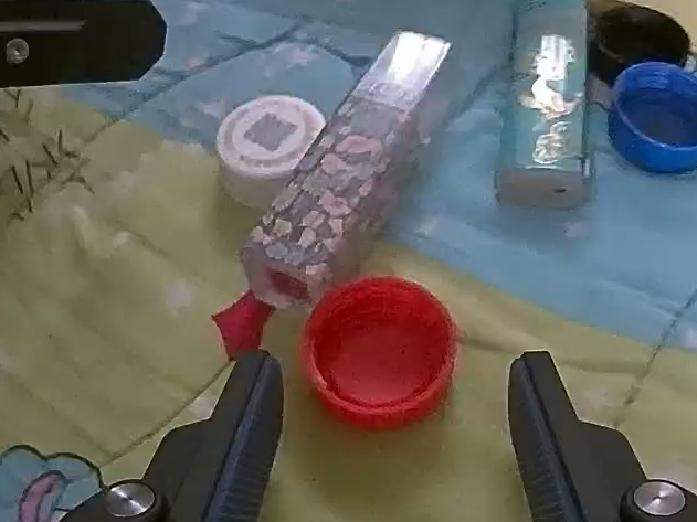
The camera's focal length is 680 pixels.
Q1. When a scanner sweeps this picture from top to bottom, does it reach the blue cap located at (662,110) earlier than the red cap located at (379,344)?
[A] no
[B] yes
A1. B

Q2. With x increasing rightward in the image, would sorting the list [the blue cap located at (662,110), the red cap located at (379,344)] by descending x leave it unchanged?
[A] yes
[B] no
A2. A

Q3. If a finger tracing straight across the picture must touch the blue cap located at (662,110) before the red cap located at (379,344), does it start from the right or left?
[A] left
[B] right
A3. B

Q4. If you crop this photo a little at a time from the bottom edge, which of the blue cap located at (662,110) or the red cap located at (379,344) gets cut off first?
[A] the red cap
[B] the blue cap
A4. A

